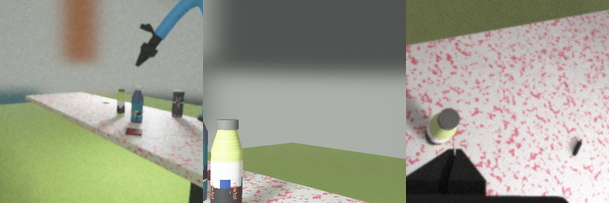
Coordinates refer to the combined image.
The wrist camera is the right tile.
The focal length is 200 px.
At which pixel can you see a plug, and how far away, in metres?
[577, 147], 0.526 metres

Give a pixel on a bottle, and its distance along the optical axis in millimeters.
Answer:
(446, 123), 264 millimeters

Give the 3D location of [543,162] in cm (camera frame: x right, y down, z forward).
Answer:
(7.6, 13.9, 47.8)

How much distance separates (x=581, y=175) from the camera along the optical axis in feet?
1.693

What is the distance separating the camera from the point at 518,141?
0.466 m

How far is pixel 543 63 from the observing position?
584 millimetres

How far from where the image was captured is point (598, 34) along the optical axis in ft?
2.436

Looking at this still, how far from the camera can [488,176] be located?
0.405m

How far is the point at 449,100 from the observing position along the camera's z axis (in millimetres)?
418

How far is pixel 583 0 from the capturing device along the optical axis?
7.055ft

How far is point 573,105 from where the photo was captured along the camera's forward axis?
581 mm
